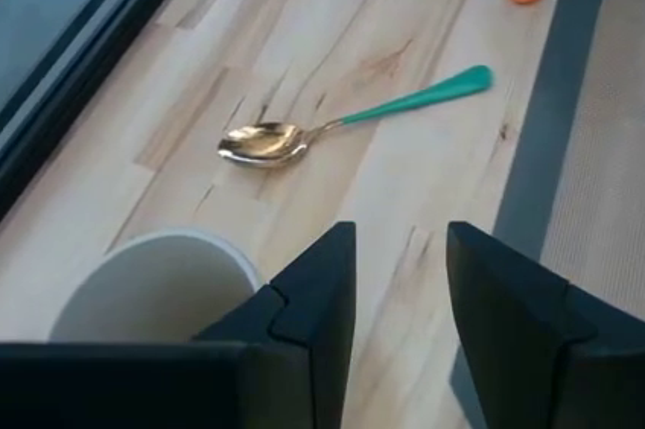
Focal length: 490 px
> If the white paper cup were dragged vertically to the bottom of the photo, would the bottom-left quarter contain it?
yes
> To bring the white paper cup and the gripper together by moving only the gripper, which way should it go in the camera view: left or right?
left
